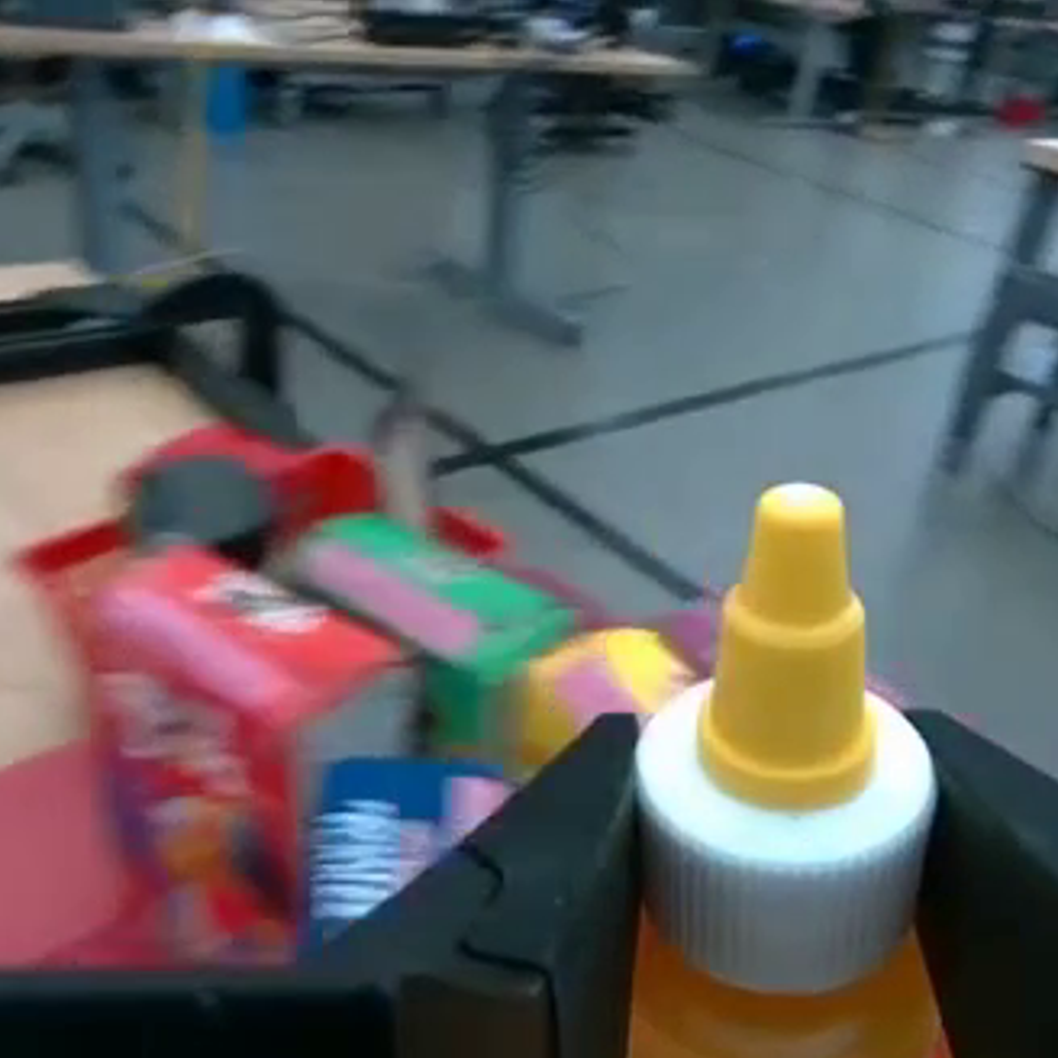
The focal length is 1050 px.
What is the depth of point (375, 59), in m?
2.241
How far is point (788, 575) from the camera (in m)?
0.078
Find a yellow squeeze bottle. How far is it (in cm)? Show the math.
Position in the image: (782, 1017)
Edges: (644, 815), (928, 825)
Apparent size = sqrt((928 - 644)**2 + (825 - 815)**2) = 284 px
Physical size ~ 2.3 cm
Depth = focal length * physical size / apparent size = 1050 * 2.3 / 284 = 8.5 cm
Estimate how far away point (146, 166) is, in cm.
366.4
